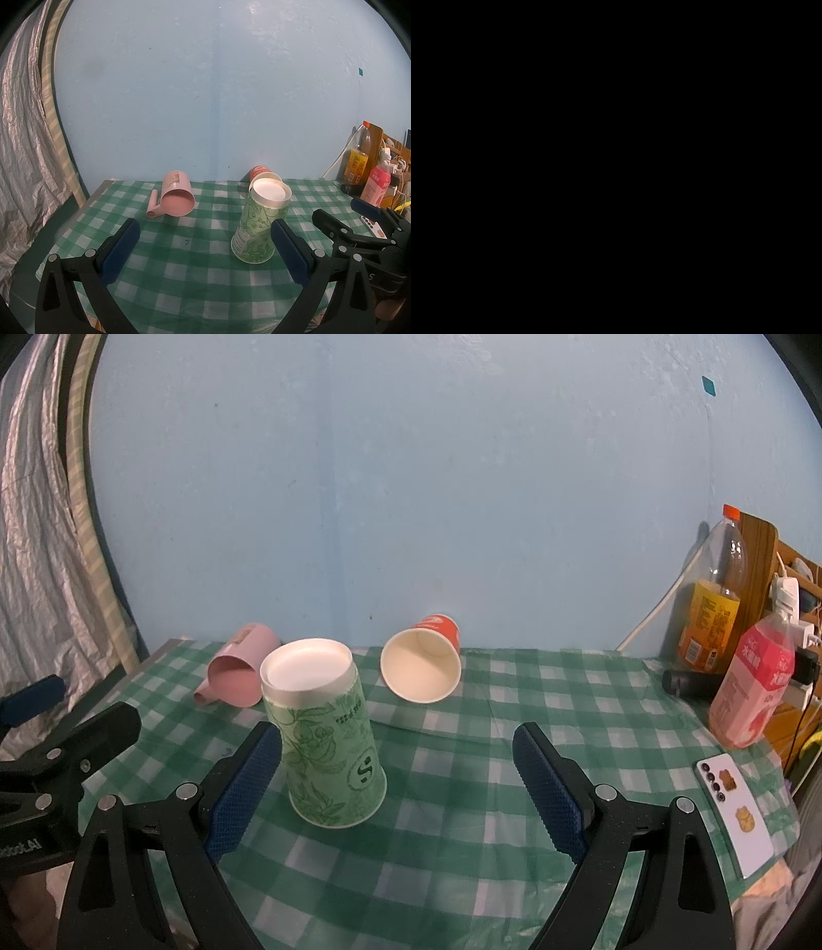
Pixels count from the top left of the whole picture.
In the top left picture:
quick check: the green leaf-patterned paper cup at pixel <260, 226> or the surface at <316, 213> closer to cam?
The surface at <316, 213>.
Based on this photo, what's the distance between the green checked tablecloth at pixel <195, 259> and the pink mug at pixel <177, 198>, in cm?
16.5 cm.
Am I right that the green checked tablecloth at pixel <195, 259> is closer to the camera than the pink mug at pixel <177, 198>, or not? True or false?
True.
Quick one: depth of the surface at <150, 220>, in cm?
32.2 cm.
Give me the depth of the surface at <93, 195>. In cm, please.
38.1 cm.
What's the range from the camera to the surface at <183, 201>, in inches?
14.2 in.
